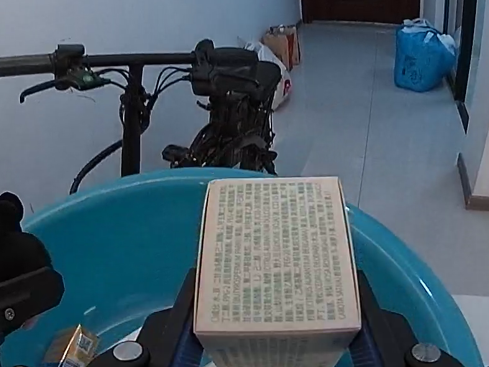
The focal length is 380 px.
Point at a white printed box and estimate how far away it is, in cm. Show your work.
Pixel: (274, 300)
Edge pixels: (197, 274), (355, 274)
Apparent size = 355 - 197 = 158 px
Physical size ≈ 4.0 cm
Distance from the camera = focal length × physical size / apparent size = 380 × 4.0 / 158 = 9.6 cm
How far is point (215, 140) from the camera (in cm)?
109.1
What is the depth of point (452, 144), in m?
1.754
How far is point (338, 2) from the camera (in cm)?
349.0
